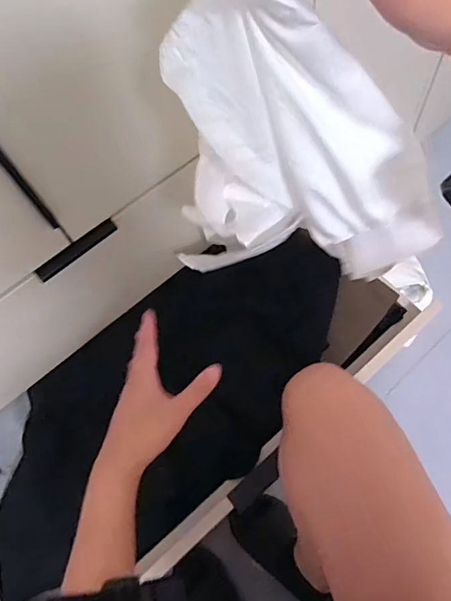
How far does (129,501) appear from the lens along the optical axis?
1.203ft

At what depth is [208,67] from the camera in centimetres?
29.9

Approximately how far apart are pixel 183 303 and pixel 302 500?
351 mm

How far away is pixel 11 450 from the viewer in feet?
2.227

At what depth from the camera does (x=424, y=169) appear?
1.202 ft

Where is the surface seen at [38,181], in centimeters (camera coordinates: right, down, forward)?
(-18.4, -11.8, 45.4)

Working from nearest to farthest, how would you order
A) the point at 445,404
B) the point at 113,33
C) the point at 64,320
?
the point at 113,33 → the point at 64,320 → the point at 445,404

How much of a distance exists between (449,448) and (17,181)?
83.7 cm

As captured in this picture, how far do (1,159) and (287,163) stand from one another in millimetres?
249

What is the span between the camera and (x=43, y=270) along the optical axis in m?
0.544

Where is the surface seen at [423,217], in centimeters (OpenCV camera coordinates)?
(17.9, -7.5, 39.4)

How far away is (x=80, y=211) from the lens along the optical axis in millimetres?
517

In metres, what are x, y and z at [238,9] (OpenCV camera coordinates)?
(0.008, -0.162, 0.248)

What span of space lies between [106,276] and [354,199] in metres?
0.435

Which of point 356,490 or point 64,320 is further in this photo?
point 64,320

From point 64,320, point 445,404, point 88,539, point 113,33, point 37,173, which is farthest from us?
point 445,404

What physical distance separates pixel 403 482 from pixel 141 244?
0.483 m

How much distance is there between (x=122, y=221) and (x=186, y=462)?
0.374m

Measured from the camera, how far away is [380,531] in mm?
448

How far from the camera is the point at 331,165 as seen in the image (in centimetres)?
34.7

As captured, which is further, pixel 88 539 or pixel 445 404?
pixel 445 404

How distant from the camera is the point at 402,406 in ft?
2.894

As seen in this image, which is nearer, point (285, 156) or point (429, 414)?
point (285, 156)
